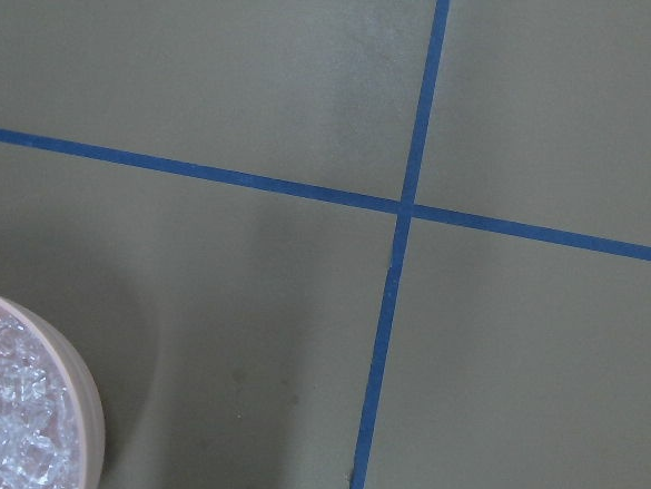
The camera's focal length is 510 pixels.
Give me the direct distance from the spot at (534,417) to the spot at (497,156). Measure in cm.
18.8 cm

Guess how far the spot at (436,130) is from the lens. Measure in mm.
389 mm

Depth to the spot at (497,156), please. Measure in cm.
38.6 cm

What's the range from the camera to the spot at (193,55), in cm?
39.9 cm

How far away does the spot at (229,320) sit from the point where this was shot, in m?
0.370 m

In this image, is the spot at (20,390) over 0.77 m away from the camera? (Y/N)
N

